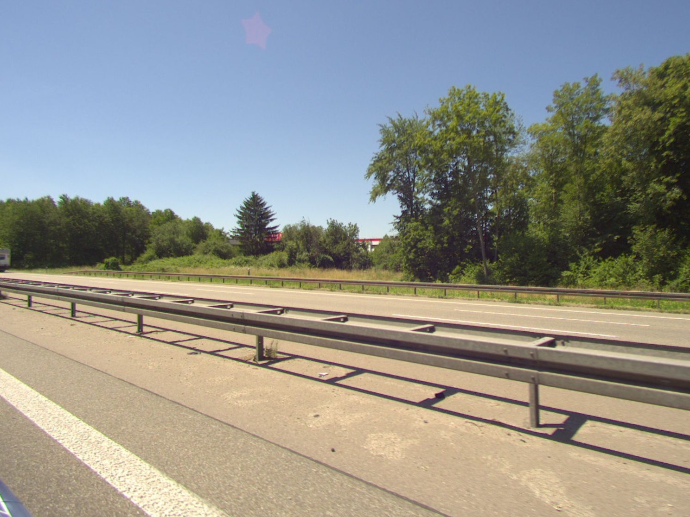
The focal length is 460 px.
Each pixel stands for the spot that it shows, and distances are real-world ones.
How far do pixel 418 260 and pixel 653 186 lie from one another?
2103cm

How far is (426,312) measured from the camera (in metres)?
15.7

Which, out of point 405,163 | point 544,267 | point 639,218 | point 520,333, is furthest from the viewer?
point 405,163

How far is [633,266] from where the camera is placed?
35.1m

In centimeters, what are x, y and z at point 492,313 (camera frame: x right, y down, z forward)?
(509, 183, 1578)

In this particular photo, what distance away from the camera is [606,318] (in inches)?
576

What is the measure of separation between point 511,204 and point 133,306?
47.8 metres

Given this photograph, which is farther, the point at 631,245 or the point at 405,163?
the point at 405,163

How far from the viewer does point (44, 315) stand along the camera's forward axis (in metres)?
13.0

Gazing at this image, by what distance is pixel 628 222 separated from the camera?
3767 cm

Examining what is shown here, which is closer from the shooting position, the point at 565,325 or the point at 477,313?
the point at 565,325

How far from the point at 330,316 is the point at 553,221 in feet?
114

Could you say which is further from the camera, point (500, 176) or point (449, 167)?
point (449, 167)

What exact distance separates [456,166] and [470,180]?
710cm

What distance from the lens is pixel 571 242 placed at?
38151mm

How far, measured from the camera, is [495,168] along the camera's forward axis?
137ft

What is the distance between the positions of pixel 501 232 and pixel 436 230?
837cm

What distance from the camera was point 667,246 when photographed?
32599 mm

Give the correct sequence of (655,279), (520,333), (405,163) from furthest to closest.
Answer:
(405,163)
(655,279)
(520,333)

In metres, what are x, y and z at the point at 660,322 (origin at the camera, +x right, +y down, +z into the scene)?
(9.38, 1.86, 13.54)

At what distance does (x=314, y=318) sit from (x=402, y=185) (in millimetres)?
36912

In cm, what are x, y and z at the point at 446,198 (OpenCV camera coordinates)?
(1081, -619, 4873)

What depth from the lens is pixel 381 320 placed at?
12.2m
